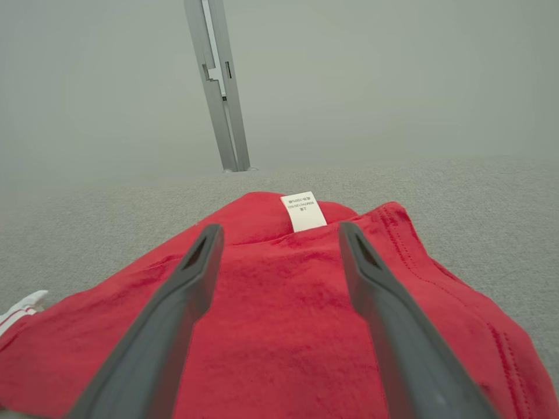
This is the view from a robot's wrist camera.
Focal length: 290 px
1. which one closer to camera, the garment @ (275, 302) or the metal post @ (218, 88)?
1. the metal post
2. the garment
2. the garment
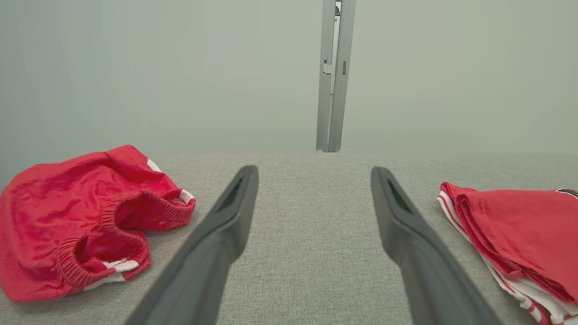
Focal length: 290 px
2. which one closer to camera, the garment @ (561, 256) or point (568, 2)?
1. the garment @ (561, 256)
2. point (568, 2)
1. the garment @ (561, 256)
